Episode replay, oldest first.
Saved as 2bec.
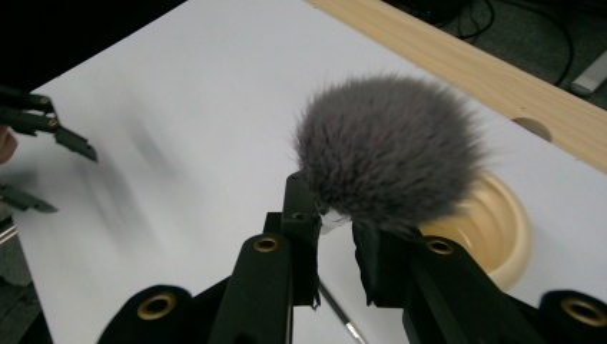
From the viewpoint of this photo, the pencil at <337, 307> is eleven inches away.
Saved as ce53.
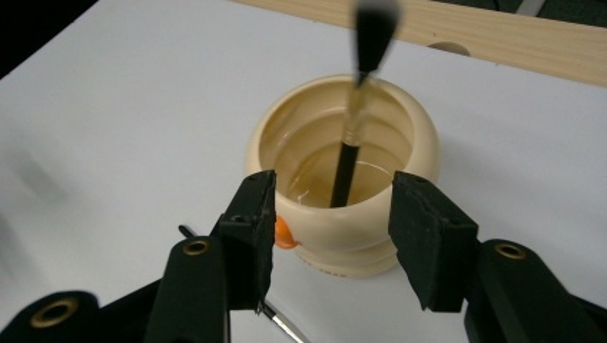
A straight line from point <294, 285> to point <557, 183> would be eight inches long.
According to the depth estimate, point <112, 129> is fourteen inches from the camera.
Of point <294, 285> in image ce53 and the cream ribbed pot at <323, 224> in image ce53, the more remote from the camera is point <294, 285> in image ce53.
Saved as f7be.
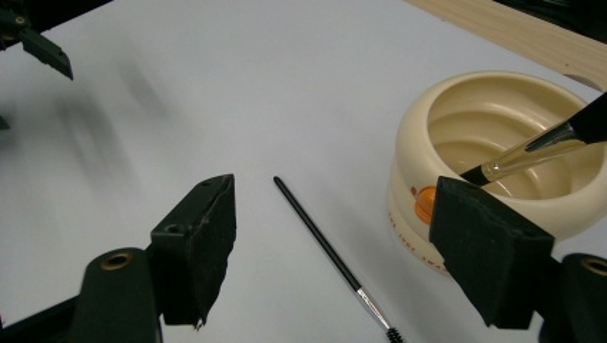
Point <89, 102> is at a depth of fifteen inches.
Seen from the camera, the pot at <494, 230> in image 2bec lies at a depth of nine inches.
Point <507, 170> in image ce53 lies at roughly nine inches from the camera.
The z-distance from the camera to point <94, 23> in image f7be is eighteen inches.
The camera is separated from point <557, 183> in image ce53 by eight inches.
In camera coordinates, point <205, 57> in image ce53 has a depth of fifteen inches.
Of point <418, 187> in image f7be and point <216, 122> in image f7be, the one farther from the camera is point <216, 122> in image f7be.
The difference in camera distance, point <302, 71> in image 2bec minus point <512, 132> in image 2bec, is four inches.
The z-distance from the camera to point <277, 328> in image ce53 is eight inches.
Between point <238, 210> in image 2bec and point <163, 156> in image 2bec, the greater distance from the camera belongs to point <163, 156> in image 2bec.
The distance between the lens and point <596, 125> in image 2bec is fourteen inches.
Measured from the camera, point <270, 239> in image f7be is ten inches away.
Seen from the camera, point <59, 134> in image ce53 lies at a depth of fifteen inches.
